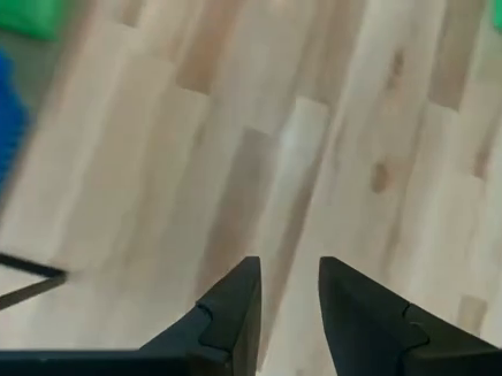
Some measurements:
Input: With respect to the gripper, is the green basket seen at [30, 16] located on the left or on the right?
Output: Confirmed: left.
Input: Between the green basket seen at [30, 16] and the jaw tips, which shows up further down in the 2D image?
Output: The jaw tips are further down in the 2D image.
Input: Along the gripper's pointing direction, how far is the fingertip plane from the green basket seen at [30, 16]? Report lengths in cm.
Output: About 28.0 centimeters, forward only.
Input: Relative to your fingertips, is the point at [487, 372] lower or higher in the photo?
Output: In the photo, the point at [487, 372] appears lower than the fingertips.
